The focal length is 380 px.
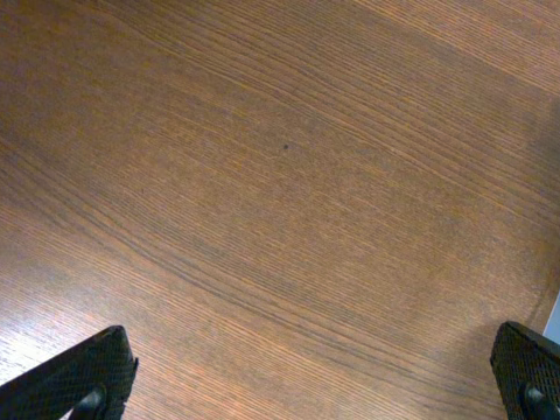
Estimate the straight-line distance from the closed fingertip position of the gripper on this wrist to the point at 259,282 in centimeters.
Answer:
21.5

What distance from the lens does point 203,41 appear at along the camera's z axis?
0.324m

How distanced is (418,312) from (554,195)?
146 mm

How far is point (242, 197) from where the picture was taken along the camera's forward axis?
1.025 ft

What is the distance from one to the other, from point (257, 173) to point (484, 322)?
0.715ft

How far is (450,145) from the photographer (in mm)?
295

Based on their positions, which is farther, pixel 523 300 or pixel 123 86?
pixel 123 86

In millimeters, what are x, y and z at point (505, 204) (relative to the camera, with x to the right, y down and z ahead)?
(182, -4, 288)

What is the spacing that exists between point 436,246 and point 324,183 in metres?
0.103

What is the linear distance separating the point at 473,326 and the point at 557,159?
0.152 meters

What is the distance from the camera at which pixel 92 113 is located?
331 mm

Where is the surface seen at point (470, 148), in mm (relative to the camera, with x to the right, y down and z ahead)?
(155, -50, 294)

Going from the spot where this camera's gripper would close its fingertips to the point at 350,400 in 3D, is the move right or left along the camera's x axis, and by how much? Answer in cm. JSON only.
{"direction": "right", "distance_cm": 4.8}

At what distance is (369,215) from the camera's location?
300 millimetres

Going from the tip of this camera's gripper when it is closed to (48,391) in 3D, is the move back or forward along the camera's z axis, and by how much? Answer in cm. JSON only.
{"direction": "back", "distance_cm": 2.4}

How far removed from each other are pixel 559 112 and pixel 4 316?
48.3 centimetres

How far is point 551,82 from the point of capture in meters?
0.289

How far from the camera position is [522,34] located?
0.963 ft

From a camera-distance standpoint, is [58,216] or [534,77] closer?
[534,77]

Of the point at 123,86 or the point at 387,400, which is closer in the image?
the point at 387,400

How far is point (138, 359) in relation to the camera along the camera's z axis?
0.314 metres

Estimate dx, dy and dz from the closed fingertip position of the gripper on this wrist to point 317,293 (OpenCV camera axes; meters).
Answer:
(0.022, 0.033, 0.206)

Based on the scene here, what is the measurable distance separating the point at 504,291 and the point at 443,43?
0.208 metres

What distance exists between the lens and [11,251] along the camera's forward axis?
0.331m

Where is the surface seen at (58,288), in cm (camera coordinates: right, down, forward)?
(-17.9, 6.4, 32.5)
